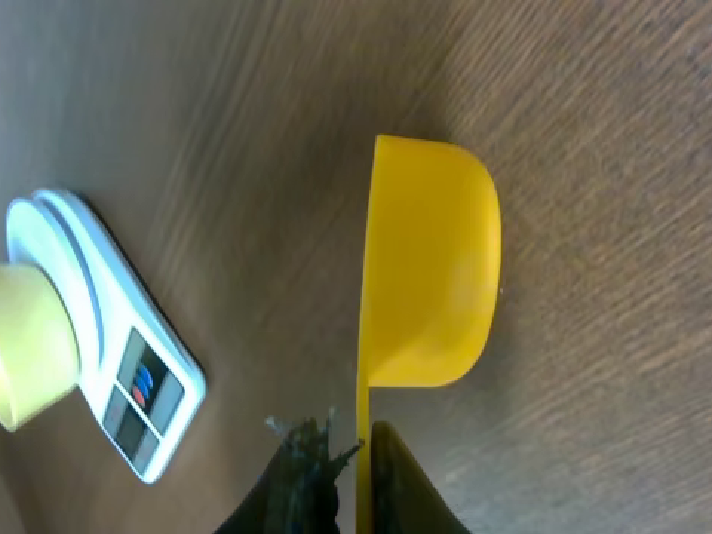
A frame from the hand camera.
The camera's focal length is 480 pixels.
Can you see whether the point at (70, 408) or the point at (269, 34) is farther from the camera? the point at (70, 408)
Find the distance between the point at (294, 307) and the camera. roughly 227 mm
Based on this photo, what's the distance between the point at (338, 392) and the point at (70, 408)? roughly 424 mm
Report the depth value at the point at (233, 125). roughly 225 mm
I need to know which of the point at (30, 95) and the point at (338, 392) is farther from the camera. the point at (30, 95)
Judging from the image, how far is the point at (233, 125) from the point at (30, 95)? roughly 264 mm
